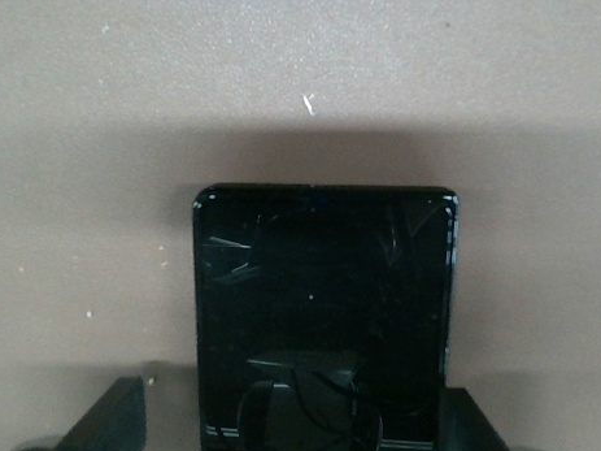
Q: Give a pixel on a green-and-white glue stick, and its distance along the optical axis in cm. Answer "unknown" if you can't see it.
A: unknown
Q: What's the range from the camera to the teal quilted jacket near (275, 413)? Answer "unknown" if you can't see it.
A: unknown
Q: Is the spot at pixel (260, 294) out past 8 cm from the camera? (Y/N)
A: Y.
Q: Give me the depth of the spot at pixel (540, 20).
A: ~12.7 cm.
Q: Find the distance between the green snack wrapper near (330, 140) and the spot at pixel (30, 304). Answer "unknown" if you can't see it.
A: unknown
